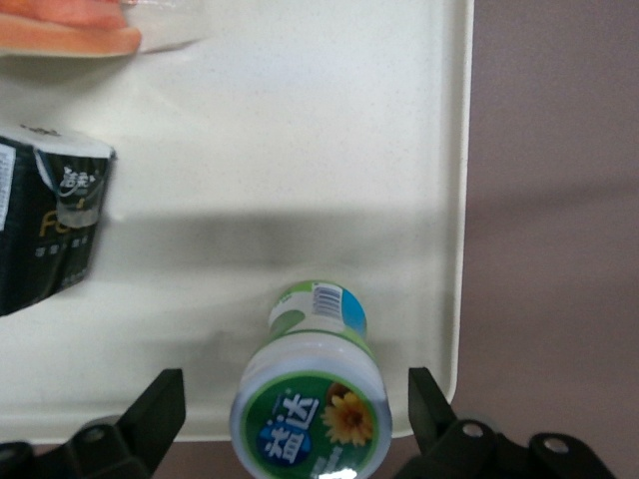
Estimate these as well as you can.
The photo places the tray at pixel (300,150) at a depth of 19 cm.
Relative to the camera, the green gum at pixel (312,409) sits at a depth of 13 cm.
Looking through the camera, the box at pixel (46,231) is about 15 cm away.
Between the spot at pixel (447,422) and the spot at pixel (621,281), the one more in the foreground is the spot at pixel (447,422).
